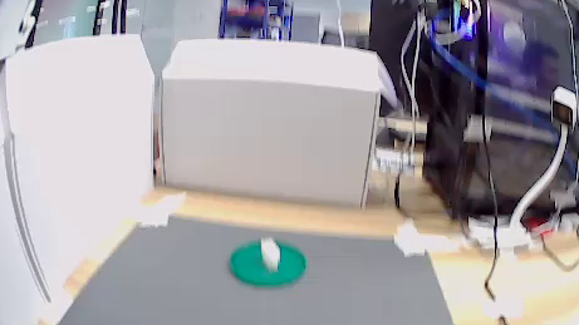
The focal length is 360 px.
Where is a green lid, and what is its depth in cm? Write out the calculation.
Position in the image: (249, 269)
Edges: (231, 263), (305, 263)
Apparent span = 305 - 231 = 74 px
Actual span: about 8.3 cm
Distance = focal length * actual span / apparent span = 360 * 8.3 / 74 = 40.4 cm
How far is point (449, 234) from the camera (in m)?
0.477
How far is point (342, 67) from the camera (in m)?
0.517
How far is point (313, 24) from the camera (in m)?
4.593
